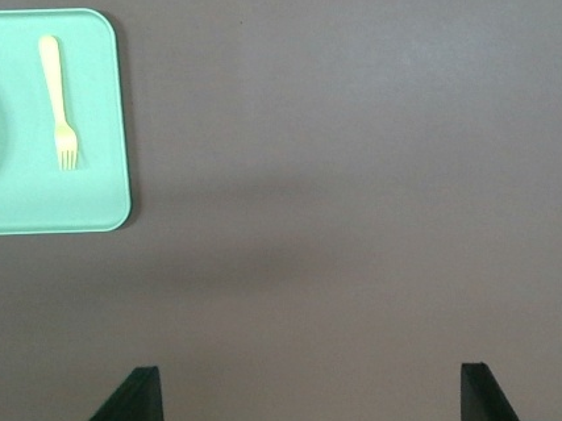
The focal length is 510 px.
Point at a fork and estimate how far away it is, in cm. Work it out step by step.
Position in the image: (48, 45)
Edge pixels: (48, 36), (70, 168)
Span in the image = sqrt((70 - 48)^2 + (168 - 36)^2) = 134 px
Physical span ≈ 15.7 cm
Depth = focal length * physical span / span in the image = 510 * 15.7 / 134 = 59.8 cm
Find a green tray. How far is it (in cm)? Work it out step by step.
Position in the image: (16, 191)
Edge pixels: (19, 11), (26, 232)
Span in the image = sqrt((26 - 19)^2 + (232 - 11)^2) = 221 px
Physical span ≈ 26.6 cm
Depth = focal length * physical span / span in the image = 510 * 26.6 / 221 = 61.4 cm
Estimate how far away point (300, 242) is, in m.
0.642
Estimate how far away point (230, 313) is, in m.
0.655
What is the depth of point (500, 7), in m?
0.603
